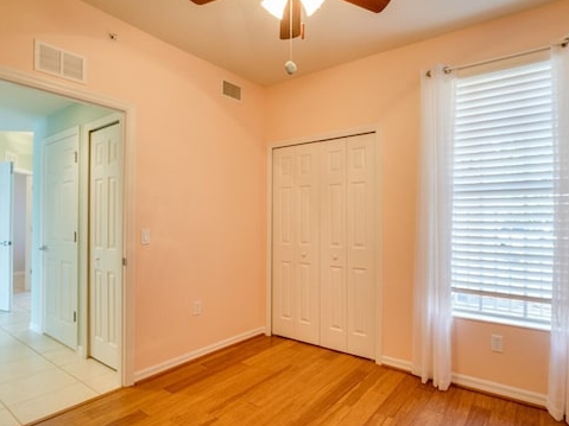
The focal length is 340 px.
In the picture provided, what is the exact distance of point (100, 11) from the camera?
8.34 ft

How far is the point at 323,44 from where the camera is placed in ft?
9.79

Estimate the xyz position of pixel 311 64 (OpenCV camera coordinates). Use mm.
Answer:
(272, -1460, 3383)

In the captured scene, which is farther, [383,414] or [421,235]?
[421,235]

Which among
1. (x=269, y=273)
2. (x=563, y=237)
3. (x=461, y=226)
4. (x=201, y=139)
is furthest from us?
(x=269, y=273)

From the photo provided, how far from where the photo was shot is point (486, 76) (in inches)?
101

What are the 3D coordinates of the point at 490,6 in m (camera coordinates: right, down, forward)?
(1.46, -1.46, 2.41)

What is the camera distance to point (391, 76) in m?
3.05

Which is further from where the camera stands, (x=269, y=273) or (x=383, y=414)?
(x=269, y=273)

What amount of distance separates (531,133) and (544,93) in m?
0.28

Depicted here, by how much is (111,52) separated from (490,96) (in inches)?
113

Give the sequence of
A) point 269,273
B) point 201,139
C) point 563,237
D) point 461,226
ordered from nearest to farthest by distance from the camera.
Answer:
point 563,237 < point 461,226 < point 201,139 < point 269,273

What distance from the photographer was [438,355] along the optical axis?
260 centimetres

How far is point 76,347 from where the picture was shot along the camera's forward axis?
3334 millimetres

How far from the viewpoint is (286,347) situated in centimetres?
351

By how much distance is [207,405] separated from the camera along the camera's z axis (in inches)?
94.1

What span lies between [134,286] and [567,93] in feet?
11.0

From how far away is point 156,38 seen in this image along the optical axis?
290 cm

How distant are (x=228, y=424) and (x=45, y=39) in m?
2.75

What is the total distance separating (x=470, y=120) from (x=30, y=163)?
24.2ft

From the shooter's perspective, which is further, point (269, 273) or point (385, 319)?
point (269, 273)

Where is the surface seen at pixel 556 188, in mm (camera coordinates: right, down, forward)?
(1788, -163, 2204)

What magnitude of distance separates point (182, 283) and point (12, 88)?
234 cm
